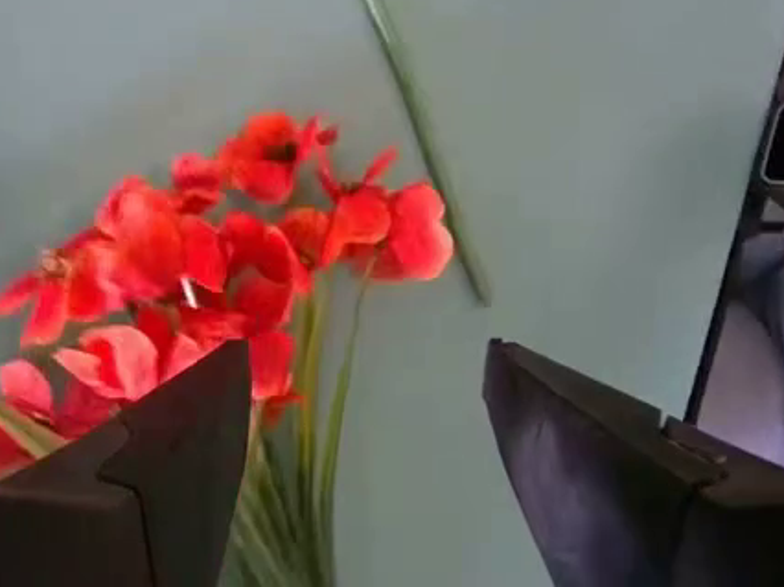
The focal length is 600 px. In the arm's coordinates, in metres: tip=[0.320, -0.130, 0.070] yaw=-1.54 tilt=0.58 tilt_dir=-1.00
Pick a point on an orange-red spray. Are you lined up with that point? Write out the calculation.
Orange-red spray: pixel (225, 275)
Spot straight below the gripper: (295, 336)
Gap right in the image ≈ -0.018 m
Gap up in the image ≈ 0.016 m
Image right, in the arm's axes = (cos(yaw), sin(yaw)) = (cos(-1.54), sin(-1.54)) = (0.031, -1.000)
Image up, in the arm's axes = (-sin(yaw), cos(yaw)) = (1.000, 0.031)
Move = gap right × image right + gap up × image up = -0.018 × (0.031, -1.000) + 0.016 × (1.000, 0.031) = (0.015, 0.018) m
Goal = tip + move = (0.320, -0.130) + (0.015, 0.018) = (0.335, -0.112) m
Length of the move = √(0.015² + 0.018²) = 0.023 m
Lined up (within 0.02 m)? 0.023 ≥ 0.02, so no
